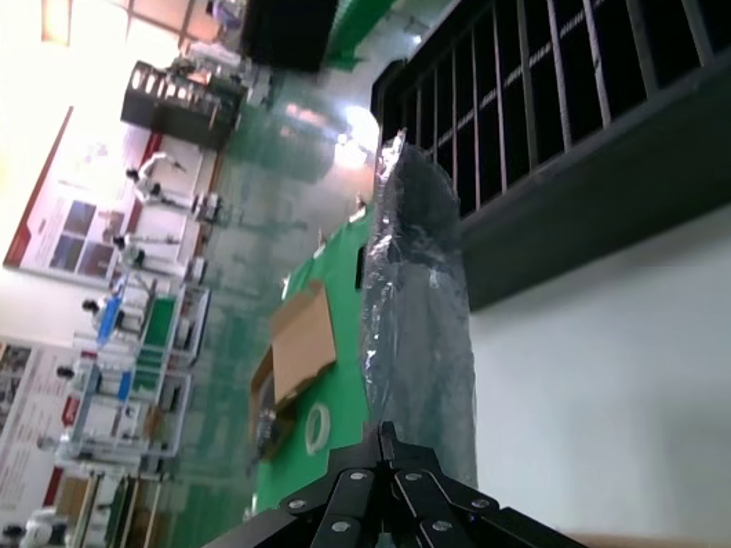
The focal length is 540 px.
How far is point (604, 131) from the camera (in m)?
0.379
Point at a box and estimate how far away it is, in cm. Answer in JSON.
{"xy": [301, 351], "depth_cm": 120.4}
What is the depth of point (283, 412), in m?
1.209
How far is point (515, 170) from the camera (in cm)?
51.8
